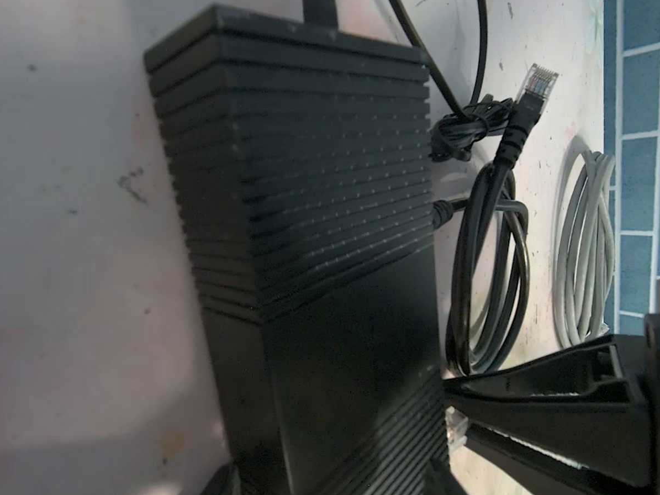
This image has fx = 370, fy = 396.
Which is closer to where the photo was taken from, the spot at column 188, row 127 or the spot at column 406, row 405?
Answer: The spot at column 188, row 127
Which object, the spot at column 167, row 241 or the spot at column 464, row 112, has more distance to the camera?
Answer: The spot at column 464, row 112
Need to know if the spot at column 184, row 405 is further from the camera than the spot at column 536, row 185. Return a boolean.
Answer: False
